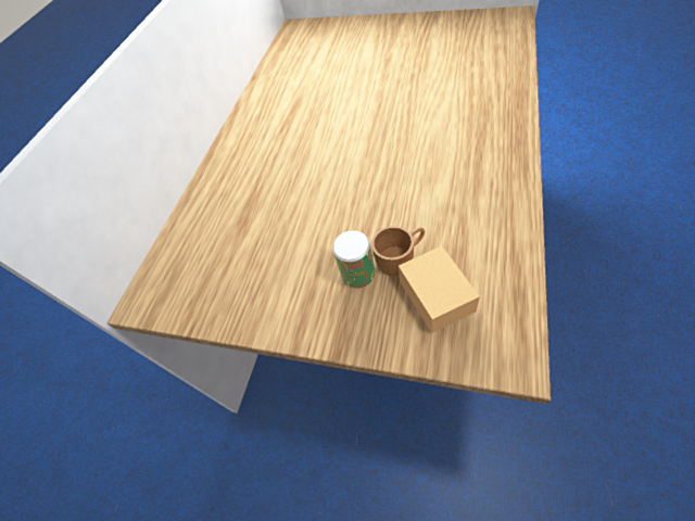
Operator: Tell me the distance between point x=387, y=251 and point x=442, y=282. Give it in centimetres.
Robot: 17.2 cm
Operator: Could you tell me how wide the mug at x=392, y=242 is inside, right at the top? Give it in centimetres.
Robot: 7.6 cm
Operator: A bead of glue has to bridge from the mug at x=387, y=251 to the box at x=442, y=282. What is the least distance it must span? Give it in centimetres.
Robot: 0.9 cm
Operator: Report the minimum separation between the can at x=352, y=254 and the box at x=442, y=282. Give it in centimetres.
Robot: 5.4 cm
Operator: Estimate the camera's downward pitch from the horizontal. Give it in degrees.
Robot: 55°
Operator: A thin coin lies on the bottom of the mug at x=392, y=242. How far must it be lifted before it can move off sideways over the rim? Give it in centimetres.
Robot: 6.5 cm
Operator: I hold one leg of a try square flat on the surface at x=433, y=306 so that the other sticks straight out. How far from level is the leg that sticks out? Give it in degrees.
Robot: 89°
